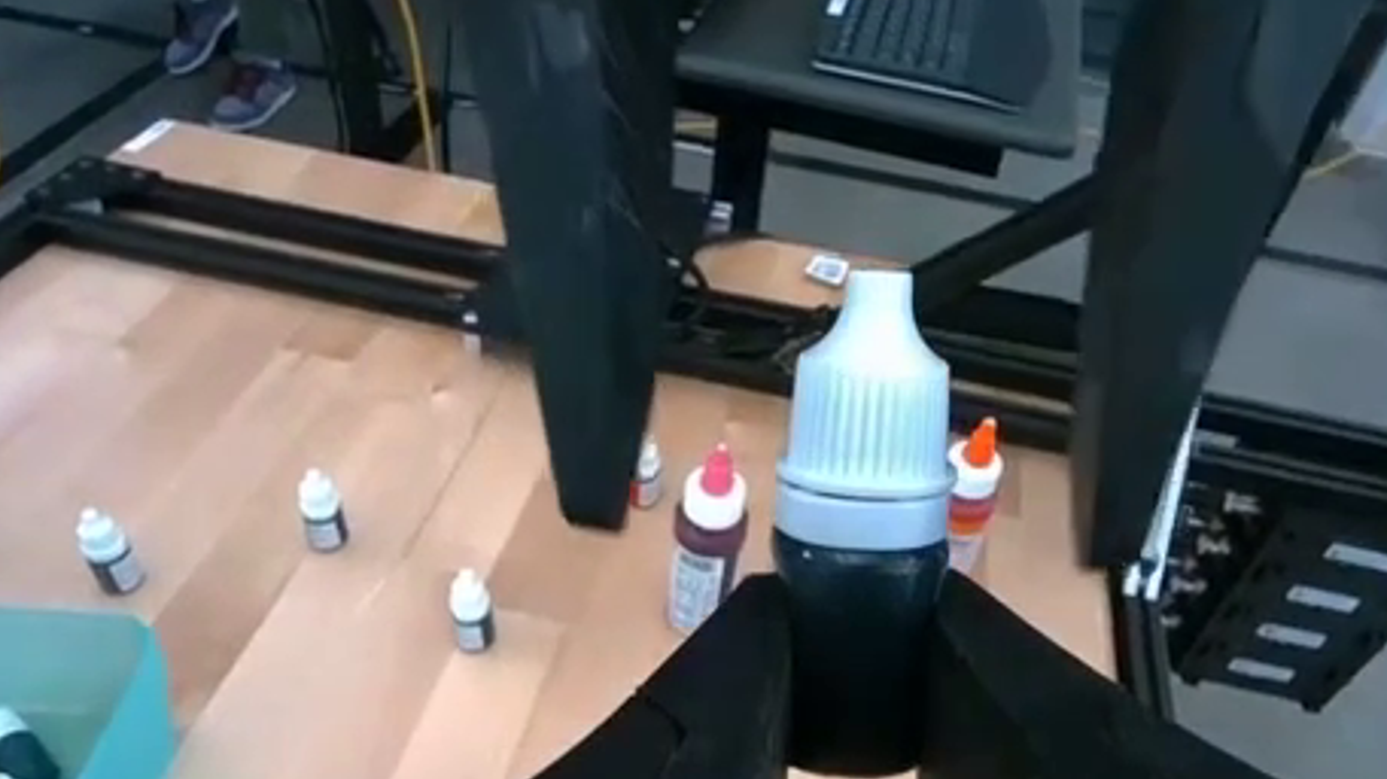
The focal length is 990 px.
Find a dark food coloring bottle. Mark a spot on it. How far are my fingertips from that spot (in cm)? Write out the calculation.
Where the fingertips would meet: at (851, 627), depth ≈ 11.0 cm
Dark food coloring bottle: at (862, 470), depth ≈ 10.0 cm
Forward = object depth − fingertip depth = 10.0 − 11.0 = -1.0 cm
Right of the fingertips ≈ 0.0 cm
Down from the fingertips ≈ -1.8 cm
Total distance = √(forward² + right² + down²) = √((-1.0)² + 0.0² + (-1.8)²) = 2.1 cm
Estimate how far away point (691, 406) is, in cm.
63.1
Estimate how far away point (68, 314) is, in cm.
61.6
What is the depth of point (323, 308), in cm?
65.5
